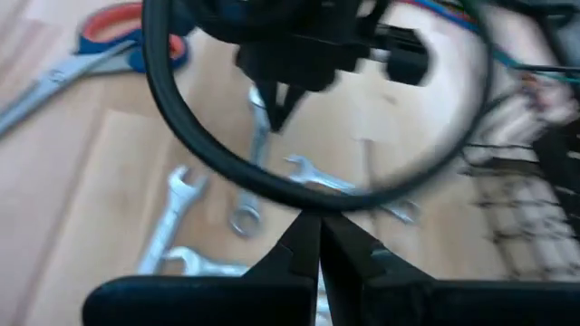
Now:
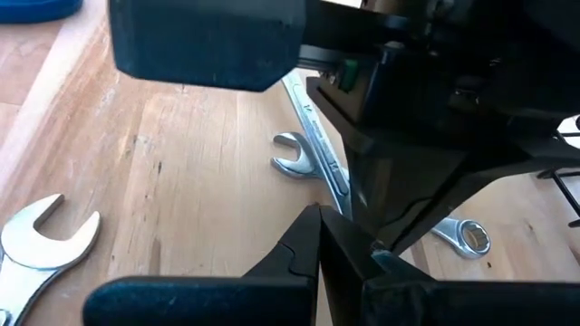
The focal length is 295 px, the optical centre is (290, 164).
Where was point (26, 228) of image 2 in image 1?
[177, 179]
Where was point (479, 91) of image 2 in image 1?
moved
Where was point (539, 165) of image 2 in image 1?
moved
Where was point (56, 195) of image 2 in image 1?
[187, 165]
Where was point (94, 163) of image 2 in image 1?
hidden
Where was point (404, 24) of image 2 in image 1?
moved
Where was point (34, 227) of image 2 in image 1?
[180, 179]
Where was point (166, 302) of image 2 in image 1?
on the gripper
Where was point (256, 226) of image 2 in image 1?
hidden
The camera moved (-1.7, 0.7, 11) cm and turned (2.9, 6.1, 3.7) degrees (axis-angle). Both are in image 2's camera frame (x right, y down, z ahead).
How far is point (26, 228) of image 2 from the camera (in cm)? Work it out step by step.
In image 1: (177, 179)
Lens distortion: small
Without the rotation = (177, 179) rotated by (-2.9, -6.1, -3.7) degrees = (140, 204)
Shift in x = 140 - 26 = 114 px
Pixels from centre = 140 - 290 = -150 px
Depth = (focal length * move right - pixels from centre * move ahead) / shift = (295 * (-1.7) - (-150) * 11) / 114 = (-501.5 - (-1650)) / 114 = 1148.5 / 114 = 10.1 cm
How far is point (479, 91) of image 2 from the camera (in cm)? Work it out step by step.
In image 1: it moved, so can't triangulate
Depth by eye ≈ 8.1 cm
